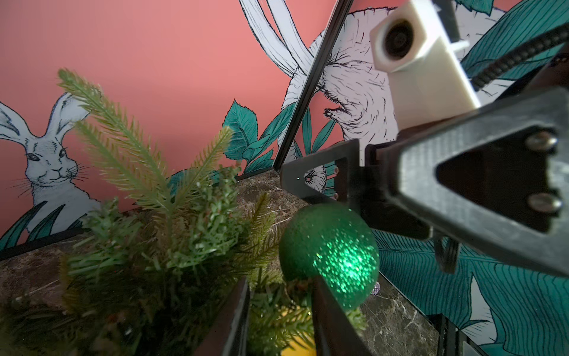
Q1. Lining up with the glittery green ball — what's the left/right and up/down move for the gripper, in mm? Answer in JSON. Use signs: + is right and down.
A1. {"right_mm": 24, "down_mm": -15}

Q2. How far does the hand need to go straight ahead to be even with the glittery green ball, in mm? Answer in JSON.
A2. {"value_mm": 9}

